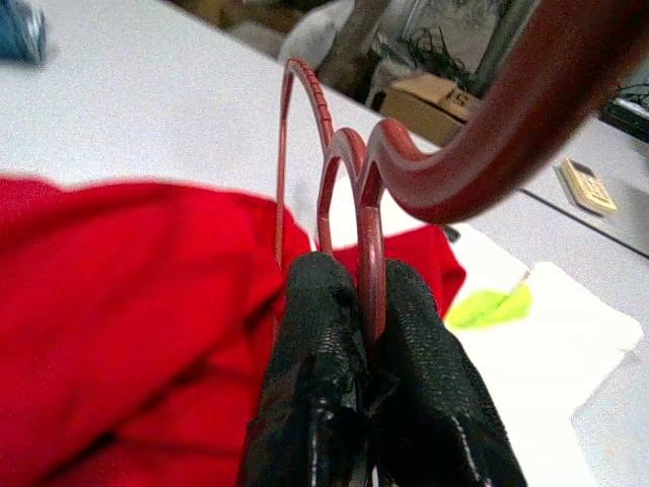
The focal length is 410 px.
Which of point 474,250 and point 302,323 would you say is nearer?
point 302,323

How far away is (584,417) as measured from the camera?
280 millimetres

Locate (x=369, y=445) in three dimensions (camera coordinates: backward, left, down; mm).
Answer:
(-61, -7, 31)

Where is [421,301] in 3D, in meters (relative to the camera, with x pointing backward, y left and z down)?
(-0.074, -0.017, 0.011)

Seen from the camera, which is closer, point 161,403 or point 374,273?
point 374,273

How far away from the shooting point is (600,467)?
0.26 meters

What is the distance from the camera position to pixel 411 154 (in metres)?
0.07

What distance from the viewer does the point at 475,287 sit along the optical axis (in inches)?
13.69

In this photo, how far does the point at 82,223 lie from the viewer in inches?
6.89

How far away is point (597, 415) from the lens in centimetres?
28.6

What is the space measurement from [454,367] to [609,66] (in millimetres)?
46

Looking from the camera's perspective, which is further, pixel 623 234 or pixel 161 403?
pixel 623 234

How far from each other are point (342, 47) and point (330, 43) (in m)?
0.04

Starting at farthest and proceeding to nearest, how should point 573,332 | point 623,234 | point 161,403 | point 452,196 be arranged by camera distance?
point 623,234 → point 573,332 → point 161,403 → point 452,196

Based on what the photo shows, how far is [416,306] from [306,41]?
127.0cm

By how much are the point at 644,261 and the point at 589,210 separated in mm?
94

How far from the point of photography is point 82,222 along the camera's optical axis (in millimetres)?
175

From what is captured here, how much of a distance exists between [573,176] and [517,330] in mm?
384

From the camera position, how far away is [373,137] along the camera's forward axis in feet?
0.25

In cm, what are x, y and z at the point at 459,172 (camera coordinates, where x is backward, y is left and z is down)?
(-5.7, -1.9, -0.9)

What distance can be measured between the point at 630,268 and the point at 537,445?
0.32 meters

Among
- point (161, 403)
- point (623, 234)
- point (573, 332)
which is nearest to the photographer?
point (161, 403)

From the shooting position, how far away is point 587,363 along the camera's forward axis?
312mm
